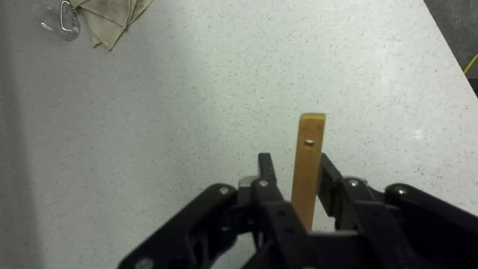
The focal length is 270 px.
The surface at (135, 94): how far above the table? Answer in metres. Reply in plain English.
The surface at (135, 94) is 0.000 m above the table.
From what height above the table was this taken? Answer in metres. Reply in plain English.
The lens's height over the table is 0.303 m.
